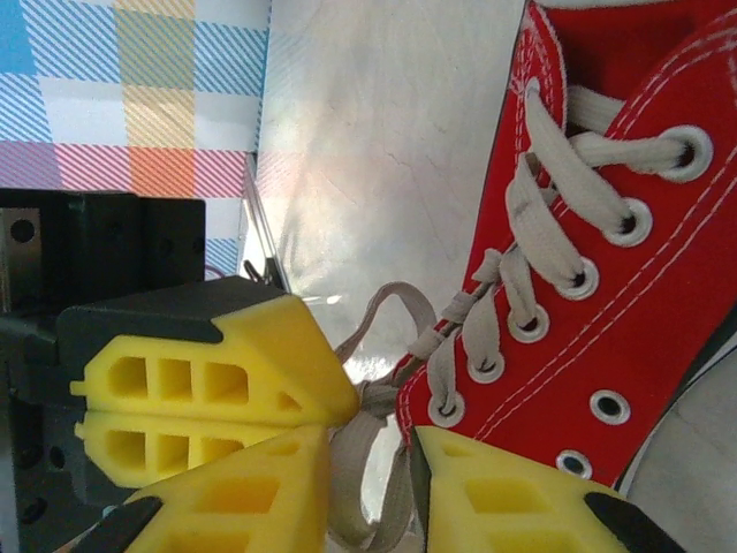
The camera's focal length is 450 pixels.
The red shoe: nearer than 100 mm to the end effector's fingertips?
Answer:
yes
